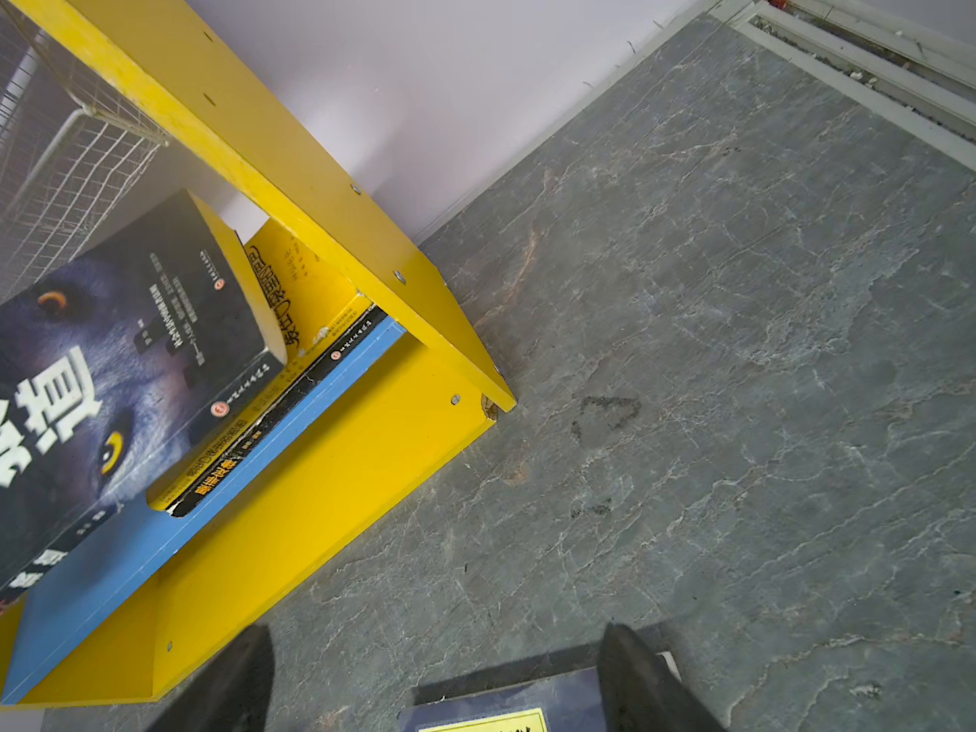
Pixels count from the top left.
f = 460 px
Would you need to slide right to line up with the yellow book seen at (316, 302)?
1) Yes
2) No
2) No
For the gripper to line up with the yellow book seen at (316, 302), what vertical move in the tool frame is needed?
0.6 centimeters up
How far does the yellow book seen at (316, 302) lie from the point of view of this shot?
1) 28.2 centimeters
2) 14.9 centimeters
1) 28.2 centimeters
